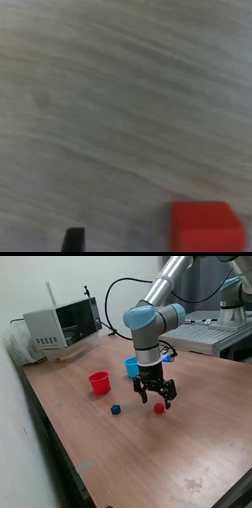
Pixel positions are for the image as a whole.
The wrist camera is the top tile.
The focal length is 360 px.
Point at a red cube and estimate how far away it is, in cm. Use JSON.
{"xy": [206, 226], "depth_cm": 14.5}
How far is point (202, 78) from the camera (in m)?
0.160
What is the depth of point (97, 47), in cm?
15.8
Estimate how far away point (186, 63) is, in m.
0.159
